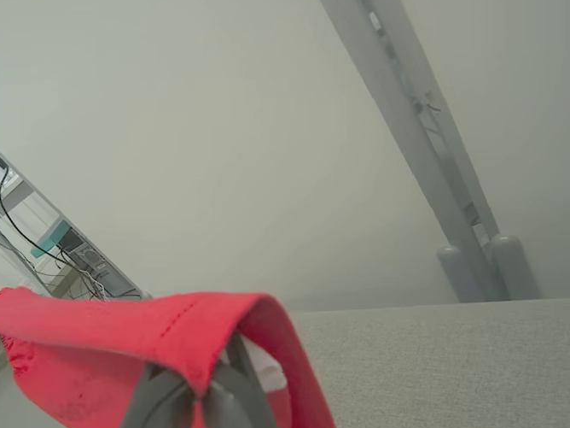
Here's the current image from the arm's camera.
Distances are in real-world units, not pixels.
Say how far pixel <519, 423> is from pixel <398, 372>. No need to be exact. Write numbers in words. -> one hundred nineteen millimetres
Say how far pixel <415, 397> is from pixel <498, 381>. No need to be exact. Write numbers in words. -> seventy-four millimetres
Say how far pixel <416, 425> is from pixel <561, 387>. No need to be exact. Write numbers in words. -> one hundred twenty millimetres
Guess how far pixel <398, 372> is from the lens. No need to be exact. Write numbers in words. -> four hundred sixty-five millimetres
